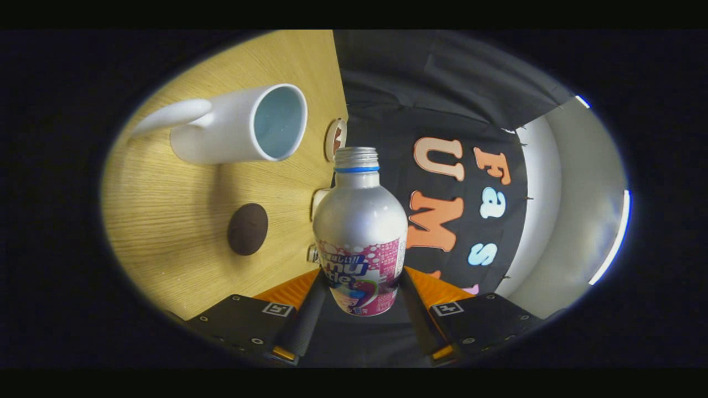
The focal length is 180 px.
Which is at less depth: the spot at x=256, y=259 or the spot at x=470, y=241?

spot at x=256, y=259

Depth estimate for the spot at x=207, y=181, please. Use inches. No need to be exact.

6

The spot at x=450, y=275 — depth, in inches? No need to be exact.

29

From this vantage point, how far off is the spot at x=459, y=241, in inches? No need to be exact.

29

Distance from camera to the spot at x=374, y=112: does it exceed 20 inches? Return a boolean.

true

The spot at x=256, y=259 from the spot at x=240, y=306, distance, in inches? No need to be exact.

11

